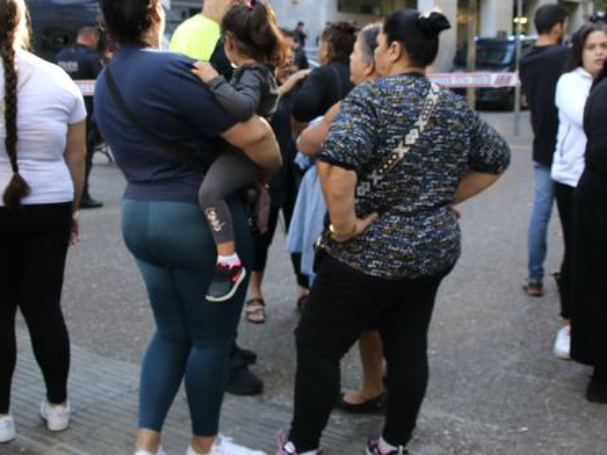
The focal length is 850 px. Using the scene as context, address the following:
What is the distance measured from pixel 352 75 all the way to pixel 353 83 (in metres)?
0.25

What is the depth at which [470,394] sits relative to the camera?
174 inches

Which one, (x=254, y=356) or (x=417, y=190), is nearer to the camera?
(x=417, y=190)

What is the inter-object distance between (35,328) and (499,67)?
24122 mm

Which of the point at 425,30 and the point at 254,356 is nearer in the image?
the point at 425,30

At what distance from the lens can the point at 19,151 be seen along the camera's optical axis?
3467 millimetres

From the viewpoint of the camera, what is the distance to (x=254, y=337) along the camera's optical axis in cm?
529

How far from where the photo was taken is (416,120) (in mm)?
3066

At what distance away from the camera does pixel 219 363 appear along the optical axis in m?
3.40

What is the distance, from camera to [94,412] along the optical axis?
4168 mm

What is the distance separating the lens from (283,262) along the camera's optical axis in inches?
282

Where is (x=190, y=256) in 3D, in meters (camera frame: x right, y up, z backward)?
(-0.41, -0.10, -3.17)

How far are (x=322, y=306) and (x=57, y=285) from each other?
121 centimetres

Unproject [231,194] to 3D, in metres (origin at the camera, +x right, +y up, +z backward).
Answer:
(-0.27, 0.12, -3.23)

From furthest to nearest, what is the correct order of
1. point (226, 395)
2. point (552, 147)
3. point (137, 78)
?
1. point (552, 147)
2. point (226, 395)
3. point (137, 78)

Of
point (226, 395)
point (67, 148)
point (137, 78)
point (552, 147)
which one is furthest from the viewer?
point (552, 147)

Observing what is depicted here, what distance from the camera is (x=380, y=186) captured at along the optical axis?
312 cm

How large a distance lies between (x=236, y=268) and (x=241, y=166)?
1.25 ft

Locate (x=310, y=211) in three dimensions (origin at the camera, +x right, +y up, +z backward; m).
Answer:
(0.04, 0.10, -5.13)

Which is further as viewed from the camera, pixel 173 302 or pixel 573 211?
pixel 573 211

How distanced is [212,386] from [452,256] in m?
1.07

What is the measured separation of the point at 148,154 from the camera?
3139mm

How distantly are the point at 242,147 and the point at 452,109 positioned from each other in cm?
80
